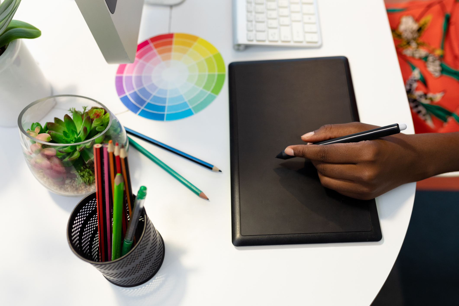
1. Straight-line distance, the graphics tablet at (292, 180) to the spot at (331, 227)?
~7.8 centimetres.
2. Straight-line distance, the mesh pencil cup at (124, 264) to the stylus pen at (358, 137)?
~30.8 centimetres.
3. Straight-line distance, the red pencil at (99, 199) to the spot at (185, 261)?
~14.9 centimetres.
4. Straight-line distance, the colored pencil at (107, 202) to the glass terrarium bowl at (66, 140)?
~14.0 centimetres.
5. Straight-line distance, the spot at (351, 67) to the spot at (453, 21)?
~28.8 centimetres.
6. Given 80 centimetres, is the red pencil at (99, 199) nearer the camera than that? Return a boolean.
True
